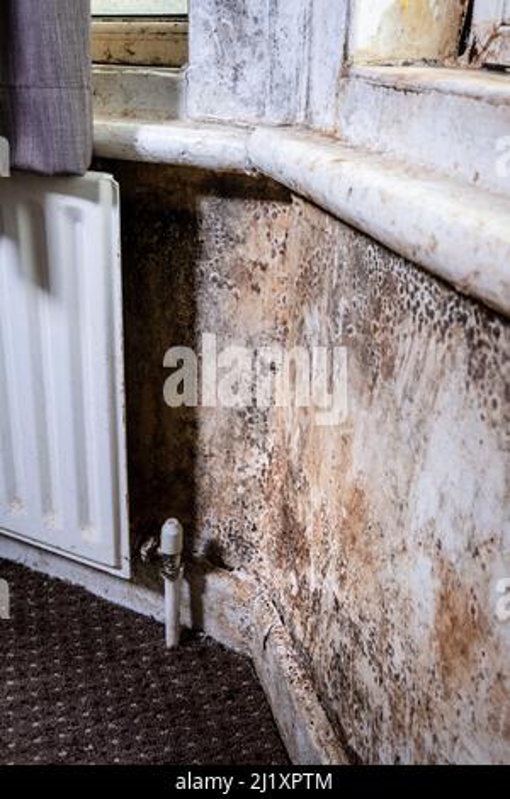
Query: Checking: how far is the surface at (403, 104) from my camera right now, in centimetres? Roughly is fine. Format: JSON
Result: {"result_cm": 111}
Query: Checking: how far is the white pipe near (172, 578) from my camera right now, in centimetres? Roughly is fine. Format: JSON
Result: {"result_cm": 148}
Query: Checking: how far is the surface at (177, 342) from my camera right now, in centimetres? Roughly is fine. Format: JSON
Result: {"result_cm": 143}
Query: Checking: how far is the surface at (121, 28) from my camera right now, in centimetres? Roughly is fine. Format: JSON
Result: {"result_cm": 143}
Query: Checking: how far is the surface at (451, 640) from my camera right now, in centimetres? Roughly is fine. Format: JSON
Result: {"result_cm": 103}
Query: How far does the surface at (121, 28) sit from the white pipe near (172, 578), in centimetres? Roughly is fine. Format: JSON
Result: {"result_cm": 70}
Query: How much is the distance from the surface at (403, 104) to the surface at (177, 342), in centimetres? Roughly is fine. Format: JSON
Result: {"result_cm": 46}
